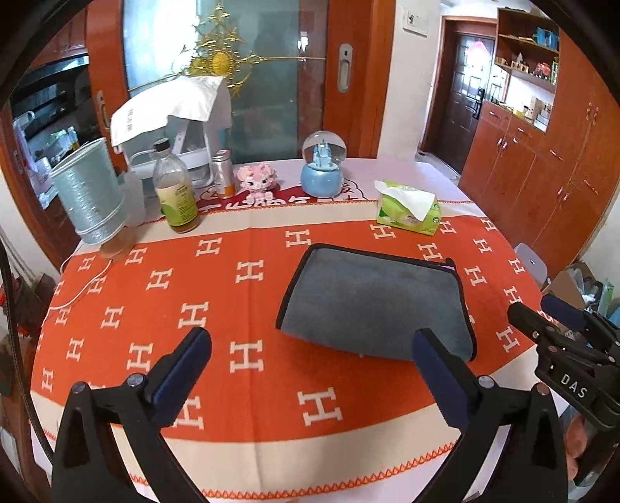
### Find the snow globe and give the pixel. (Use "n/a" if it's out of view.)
(324,165)

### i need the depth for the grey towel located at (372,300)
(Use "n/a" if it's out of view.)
35.3 centimetres

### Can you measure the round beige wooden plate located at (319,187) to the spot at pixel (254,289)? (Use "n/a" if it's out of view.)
n/a

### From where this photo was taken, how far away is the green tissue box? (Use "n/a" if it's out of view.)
41.7 centimetres

